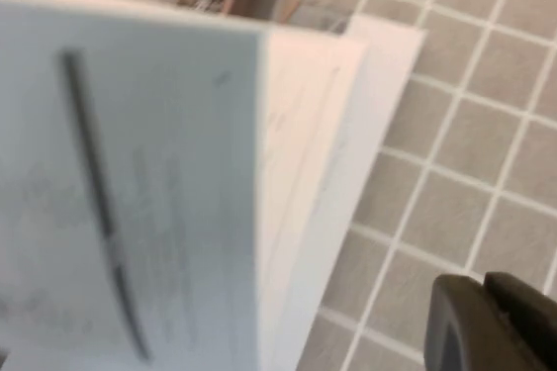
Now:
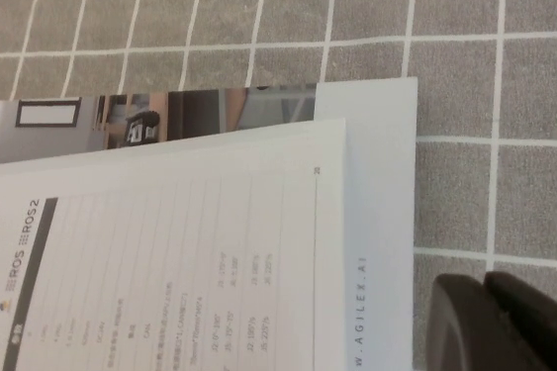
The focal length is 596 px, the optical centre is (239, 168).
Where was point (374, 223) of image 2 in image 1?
[361, 118]
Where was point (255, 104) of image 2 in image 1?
[303, 14]
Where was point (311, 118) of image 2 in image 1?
[342, 35]
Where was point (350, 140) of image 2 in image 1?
[364, 59]
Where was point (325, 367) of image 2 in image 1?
[305, 185]
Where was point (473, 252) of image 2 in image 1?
[418, 158]
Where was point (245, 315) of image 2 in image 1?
[259, 141]
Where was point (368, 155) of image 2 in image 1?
[373, 73]
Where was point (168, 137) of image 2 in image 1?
[229, 13]
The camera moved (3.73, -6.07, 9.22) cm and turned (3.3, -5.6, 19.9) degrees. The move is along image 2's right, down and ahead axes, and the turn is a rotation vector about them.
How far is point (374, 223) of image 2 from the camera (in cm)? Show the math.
In image 1: (361, 118)
Lens distortion: small
With the camera's turn undone = (361, 118) rotated by (-3.3, 5.6, -19.9) degrees = (402, 102)
Disparity in y = 102 - 223 = -121 px
Pixels from centre = 102 - 168 = -66 px
Depth = (focal length * move down - pixels from centre * move ahead) / disparity = (596 * (-6.07) - (-66) * 9.22) / (-121) = (-3617.72 - (-608.52)) / (-121) = -3009.2 / (-121) = 24.9 cm
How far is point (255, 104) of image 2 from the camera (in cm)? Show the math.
In image 1: (303, 14)
Lens distortion: small
With the camera's turn undone = (303, 14) rotated by (-3.3, 5.6, -19.9) degrees = (310, 26)
Disparity in y = 26 - 104 = -78 px
Pixels from centre = 26 - 168 = -142 px
Depth = (focal length * move down - pixels from centre * move ahead) / disparity = (596 * (-6.07) - (-142) * 9.22) / (-78) = (-3617.72 - (-1309.24)) / (-78) = -2308.48 / (-78) = 29.6 cm
